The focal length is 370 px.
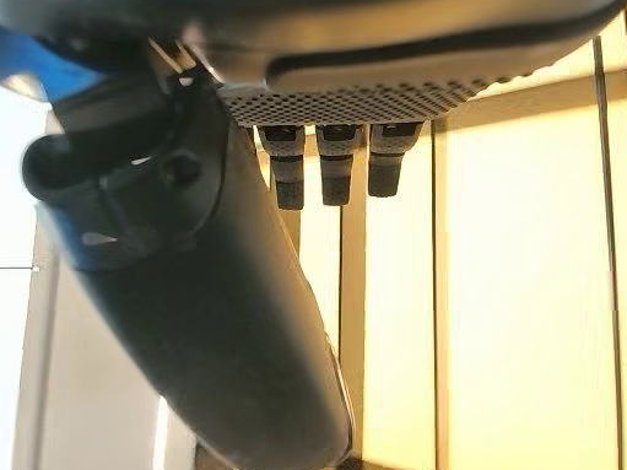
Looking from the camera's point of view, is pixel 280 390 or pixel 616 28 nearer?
pixel 280 390

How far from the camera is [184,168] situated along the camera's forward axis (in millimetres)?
50

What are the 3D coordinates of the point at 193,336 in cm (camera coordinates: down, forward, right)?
(1.7, 6.1, -2.0)

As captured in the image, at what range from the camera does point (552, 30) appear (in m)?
0.048

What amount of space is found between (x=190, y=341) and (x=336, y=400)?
43mm

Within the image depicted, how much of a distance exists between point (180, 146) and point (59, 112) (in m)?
0.017

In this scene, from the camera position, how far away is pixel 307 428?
80 mm

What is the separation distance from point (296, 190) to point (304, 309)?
0.098 m

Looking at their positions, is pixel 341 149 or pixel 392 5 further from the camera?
pixel 341 149

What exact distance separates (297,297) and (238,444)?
0.037m

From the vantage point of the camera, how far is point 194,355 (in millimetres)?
63

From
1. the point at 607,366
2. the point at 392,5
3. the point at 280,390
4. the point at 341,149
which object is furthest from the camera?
the point at 607,366

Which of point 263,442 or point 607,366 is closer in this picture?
point 263,442

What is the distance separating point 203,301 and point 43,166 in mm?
29

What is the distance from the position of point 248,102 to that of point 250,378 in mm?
52

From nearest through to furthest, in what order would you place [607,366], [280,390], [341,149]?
[280,390] → [341,149] → [607,366]

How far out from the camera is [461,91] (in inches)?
2.49

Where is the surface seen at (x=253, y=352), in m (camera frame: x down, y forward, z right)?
(0.021, 0.066, -0.011)

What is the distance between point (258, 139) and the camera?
144 mm

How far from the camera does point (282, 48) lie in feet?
0.166

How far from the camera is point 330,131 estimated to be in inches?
4.88

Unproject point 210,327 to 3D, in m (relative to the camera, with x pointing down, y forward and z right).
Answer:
(0.015, 0.060, -0.017)

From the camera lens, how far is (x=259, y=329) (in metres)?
0.064
